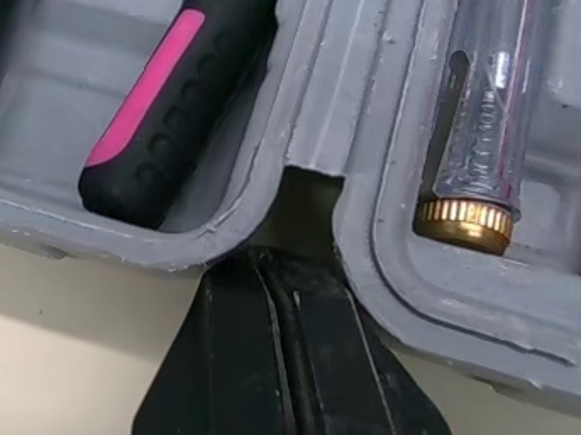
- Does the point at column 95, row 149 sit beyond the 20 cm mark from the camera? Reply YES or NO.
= NO
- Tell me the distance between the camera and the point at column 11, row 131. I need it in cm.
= 9.9
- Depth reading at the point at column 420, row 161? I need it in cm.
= 9.2
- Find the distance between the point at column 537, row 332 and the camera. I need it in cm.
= 8.4
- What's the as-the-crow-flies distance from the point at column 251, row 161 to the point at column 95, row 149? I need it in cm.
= 2.2
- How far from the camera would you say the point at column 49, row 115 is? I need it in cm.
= 10.0
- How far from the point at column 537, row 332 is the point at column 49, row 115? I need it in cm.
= 7.5
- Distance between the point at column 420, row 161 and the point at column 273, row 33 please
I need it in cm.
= 3.0
